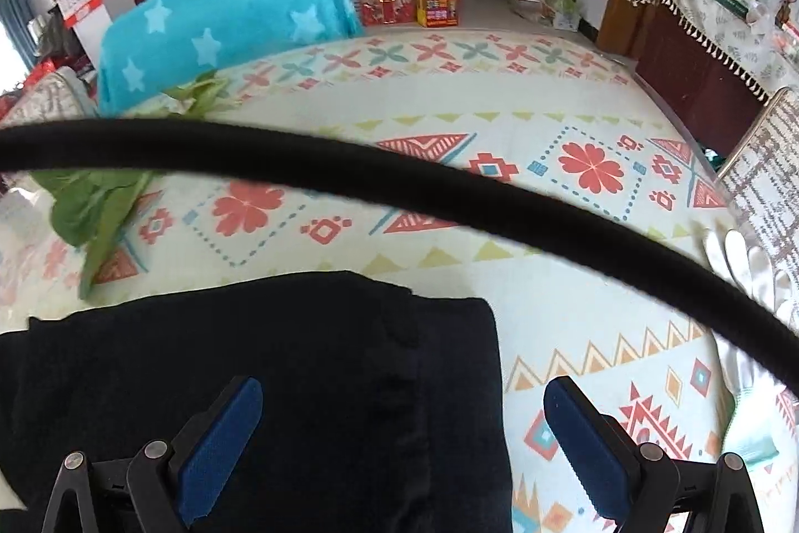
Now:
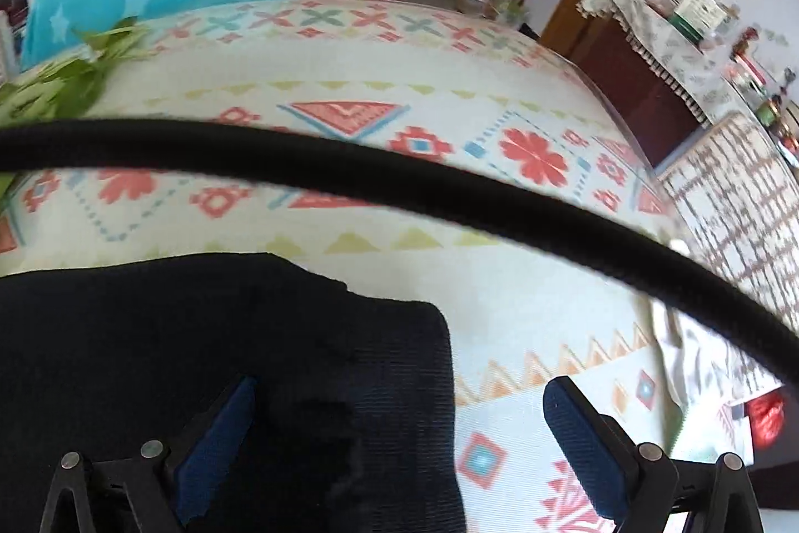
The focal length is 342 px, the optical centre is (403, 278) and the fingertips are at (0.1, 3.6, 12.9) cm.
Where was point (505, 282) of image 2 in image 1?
[568, 283]
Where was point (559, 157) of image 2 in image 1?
[615, 164]
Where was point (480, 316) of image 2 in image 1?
[547, 311]
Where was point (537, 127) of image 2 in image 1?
[593, 137]
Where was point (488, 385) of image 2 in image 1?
[552, 370]
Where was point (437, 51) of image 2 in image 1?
[496, 75]
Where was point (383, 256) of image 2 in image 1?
[463, 267]
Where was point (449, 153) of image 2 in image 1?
[515, 174]
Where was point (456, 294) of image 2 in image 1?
[523, 294]
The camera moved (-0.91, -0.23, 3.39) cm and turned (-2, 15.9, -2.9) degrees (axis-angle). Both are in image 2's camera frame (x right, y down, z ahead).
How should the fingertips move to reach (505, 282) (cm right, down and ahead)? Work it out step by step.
In image 1: (568, 283)
Lens distortion: too large to triangulate
Depth ~ 16.0 cm
Right of the camera ~ 5.0 cm
Down from the camera ~ 0.2 cm
Offset = (right, down, depth) - fingertips = (5.0, 0.2, 16.0) - (0.1, 3.6, 12.9) = (4.9, -3.4, 3.1) cm
Between the fingers? no
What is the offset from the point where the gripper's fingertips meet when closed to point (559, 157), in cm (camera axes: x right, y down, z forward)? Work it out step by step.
In image 1: (615, 164)
Lens distortion: too large to triangulate
Depth ~ 21.8 cm
Right of the camera ~ 11.3 cm
Down from the camera ~ -8.7 cm
Offset = (right, down, depth) - fingertips = (11.3, -8.7, 21.8) - (0.1, 3.6, 12.9) = (11.2, -12.3, 8.9) cm
Between the fingers? no
